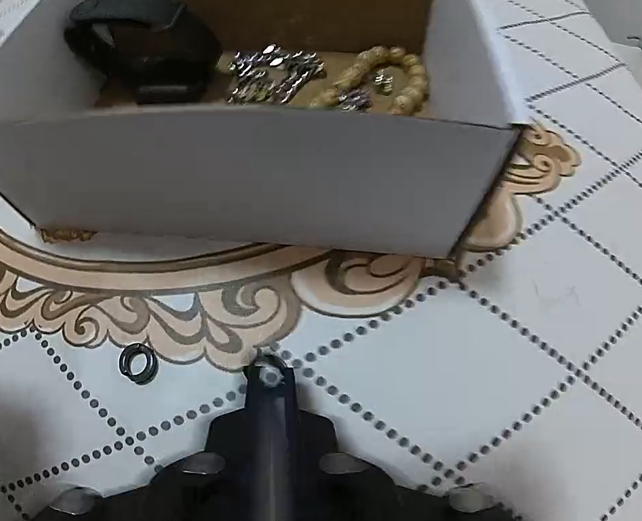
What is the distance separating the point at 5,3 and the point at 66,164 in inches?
14.14

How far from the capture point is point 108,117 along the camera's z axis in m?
0.09

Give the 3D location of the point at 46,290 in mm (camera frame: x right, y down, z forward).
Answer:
(-110, 12, 143)

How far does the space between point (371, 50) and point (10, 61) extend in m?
0.16

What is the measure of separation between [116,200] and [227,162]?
0.05m

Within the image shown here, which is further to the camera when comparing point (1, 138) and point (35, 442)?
point (35, 442)

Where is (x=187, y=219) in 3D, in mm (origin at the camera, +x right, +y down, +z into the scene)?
(-46, -14, 140)

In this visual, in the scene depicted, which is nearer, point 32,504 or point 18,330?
point 32,504

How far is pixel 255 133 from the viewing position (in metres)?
0.10

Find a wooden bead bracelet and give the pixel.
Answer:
(392,76)

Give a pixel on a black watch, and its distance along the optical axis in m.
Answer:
[137,43], 0.161 m

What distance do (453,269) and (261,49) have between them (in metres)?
0.14

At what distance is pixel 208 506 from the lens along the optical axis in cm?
7.5

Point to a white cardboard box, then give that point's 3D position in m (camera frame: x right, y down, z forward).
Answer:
(232, 178), at (-0.025, -0.023, 0.115)

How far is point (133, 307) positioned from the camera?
0.462 feet

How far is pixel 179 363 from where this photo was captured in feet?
0.44

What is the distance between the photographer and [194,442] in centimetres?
12.2

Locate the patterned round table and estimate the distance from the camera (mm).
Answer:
(545, 354), 136 mm

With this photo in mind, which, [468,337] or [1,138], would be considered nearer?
[1,138]

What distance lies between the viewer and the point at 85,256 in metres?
0.15

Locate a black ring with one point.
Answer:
(138, 360)

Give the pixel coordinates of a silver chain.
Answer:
(273, 72)

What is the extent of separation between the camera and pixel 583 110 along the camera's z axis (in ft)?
0.62
